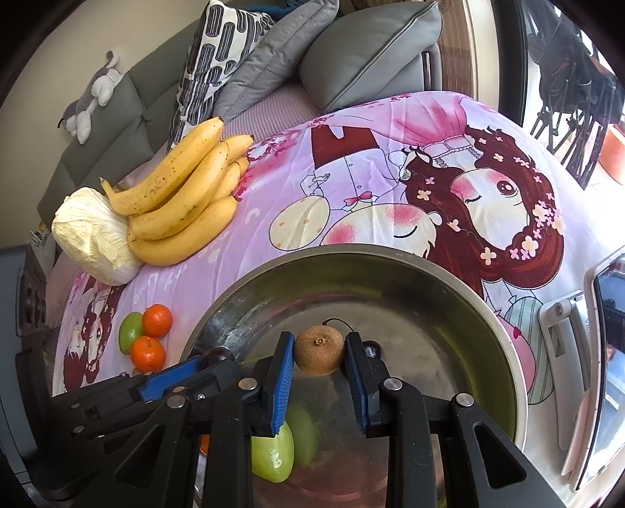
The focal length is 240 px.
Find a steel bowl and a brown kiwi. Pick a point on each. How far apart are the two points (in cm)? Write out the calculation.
Steel bowl: at (441, 339), depth: about 13.0 cm
Brown kiwi: at (320, 346), depth: about 10.8 cm
Offset across the image: about 7.5 cm
Depth offset = 13.0 - 10.8 = 2.2 cm
Distance = sqrt(offset across the image^2 + depth offset^2) = sqrt(7.5^2 + 2.2^2) = 7.8 cm
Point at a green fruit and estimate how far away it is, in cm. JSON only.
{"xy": [272, 454], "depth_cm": 10.8}
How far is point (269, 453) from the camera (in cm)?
10.7
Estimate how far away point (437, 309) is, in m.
0.13
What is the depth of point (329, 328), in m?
0.12
